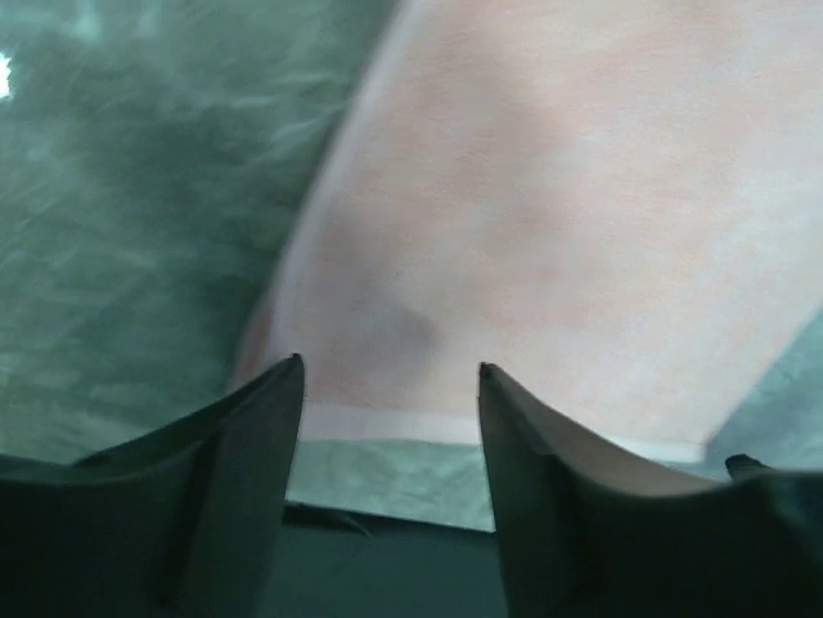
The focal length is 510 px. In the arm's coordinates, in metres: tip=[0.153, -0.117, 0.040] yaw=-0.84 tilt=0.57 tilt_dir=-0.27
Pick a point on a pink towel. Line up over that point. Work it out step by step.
Pink towel: at (567, 193)
Going straight down, the gripper lands at: (347, 315)
Gap right in the image ≈ 0.085 m
Gap up in the image ≈ 0.032 m
Image right, in the arm's axes = (cos(yaw), sin(yaw)) = (cos(-0.84), sin(-0.84)) = (0.667, -0.745)
Image up, in the arm's axes = (-sin(yaw), cos(yaw)) = (0.745, 0.667)
Move = gap right × image right + gap up × image up = 0.085 × (0.667, -0.745) + 0.032 × (0.745, 0.667) = (0.081, -0.042) m
Goal = tip + move = (0.153, -0.117) + (0.081, -0.042) = (0.234, -0.159) m
Distance to move = √(0.081² + (-0.042)²) = 0.091 m
Already lined up (within 0.02 m)? 0.091 ≥ 0.02, so no
